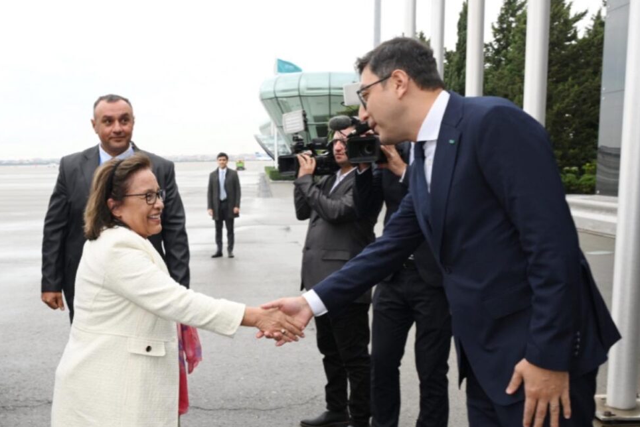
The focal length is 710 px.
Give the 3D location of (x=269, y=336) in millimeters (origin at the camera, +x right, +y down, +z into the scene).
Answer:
(-228, 554, 3179)

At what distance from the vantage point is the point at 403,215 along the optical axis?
2946 millimetres

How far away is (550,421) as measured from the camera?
2.08 meters

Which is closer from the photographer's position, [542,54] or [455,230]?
[455,230]

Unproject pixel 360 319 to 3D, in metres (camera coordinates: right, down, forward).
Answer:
(0.25, 0.66, 4.35)

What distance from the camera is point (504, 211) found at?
2090 millimetres

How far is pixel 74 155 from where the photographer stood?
4.10 meters

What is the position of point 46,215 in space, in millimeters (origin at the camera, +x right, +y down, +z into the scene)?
(-1591, 14, 4126)

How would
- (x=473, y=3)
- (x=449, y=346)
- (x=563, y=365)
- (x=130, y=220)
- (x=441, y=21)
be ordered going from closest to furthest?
1. (x=563, y=365)
2. (x=130, y=220)
3. (x=449, y=346)
4. (x=473, y=3)
5. (x=441, y=21)

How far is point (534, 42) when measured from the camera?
4804 millimetres

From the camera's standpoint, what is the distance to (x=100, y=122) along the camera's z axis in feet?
13.1

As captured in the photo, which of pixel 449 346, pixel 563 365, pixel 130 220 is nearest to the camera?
pixel 563 365

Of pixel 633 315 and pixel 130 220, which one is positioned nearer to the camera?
pixel 130 220

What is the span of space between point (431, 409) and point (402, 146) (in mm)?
1473

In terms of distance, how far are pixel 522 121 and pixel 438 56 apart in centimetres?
569

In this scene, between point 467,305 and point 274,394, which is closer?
point 467,305

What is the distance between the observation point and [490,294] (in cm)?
215

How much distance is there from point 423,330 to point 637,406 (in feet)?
5.69

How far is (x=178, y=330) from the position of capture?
10.9 ft

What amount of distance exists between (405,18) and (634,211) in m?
5.07

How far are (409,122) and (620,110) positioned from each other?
64.2 ft

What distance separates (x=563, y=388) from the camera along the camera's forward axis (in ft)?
6.71

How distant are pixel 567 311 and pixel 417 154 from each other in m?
0.73
